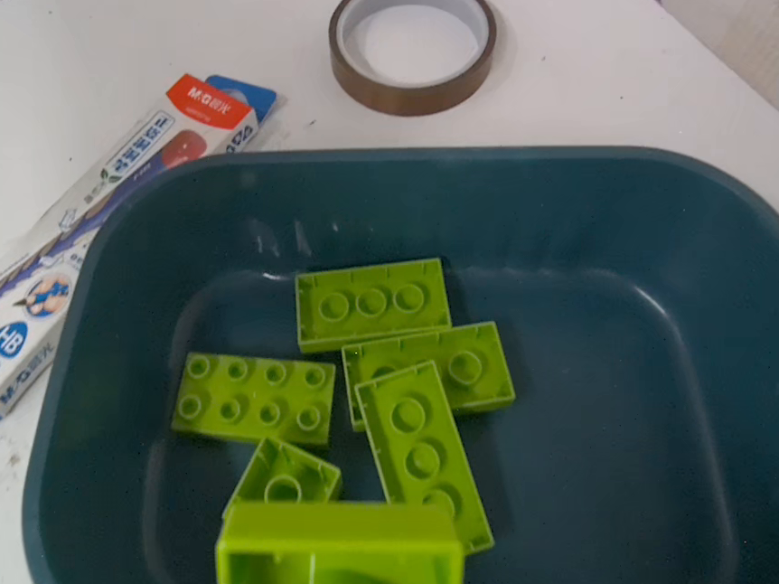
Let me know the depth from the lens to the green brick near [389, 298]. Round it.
0.26 meters
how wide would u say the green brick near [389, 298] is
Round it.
0.03 meters
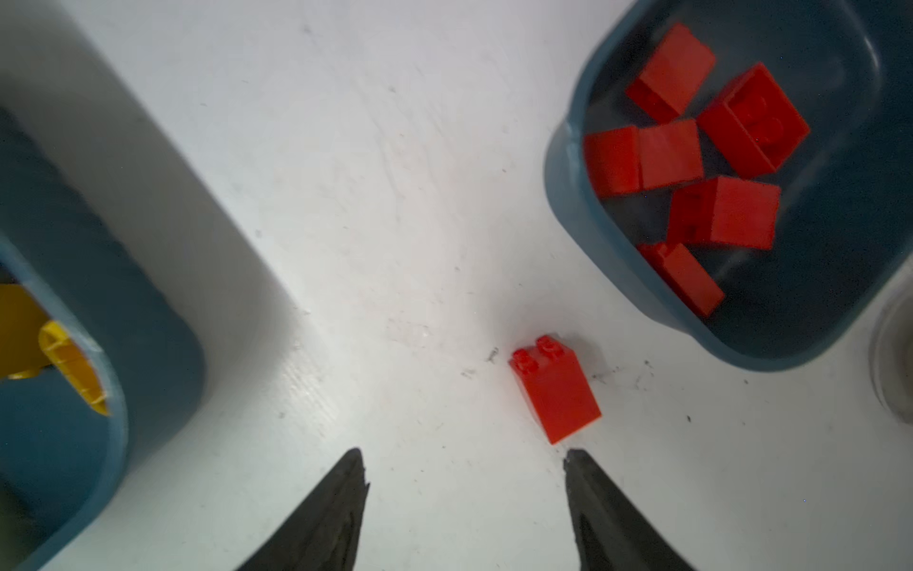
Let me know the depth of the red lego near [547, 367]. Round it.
0.17 meters
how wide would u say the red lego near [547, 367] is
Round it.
0.03 meters
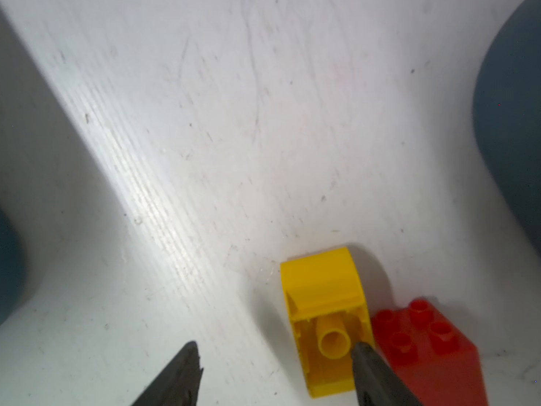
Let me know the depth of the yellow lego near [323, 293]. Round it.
0.10 meters
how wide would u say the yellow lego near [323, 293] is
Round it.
0.03 meters
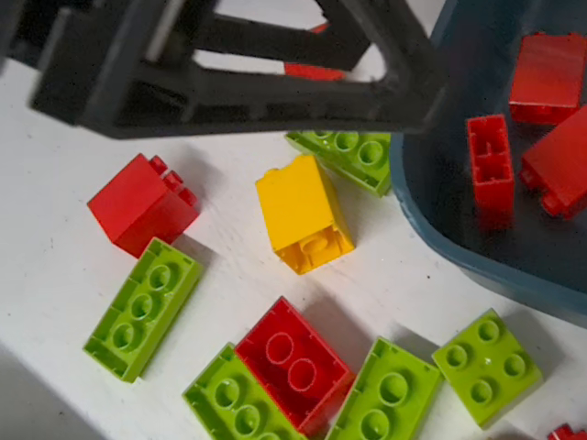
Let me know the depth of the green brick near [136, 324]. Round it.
0.32 meters
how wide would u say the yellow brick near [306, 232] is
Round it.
0.03 meters
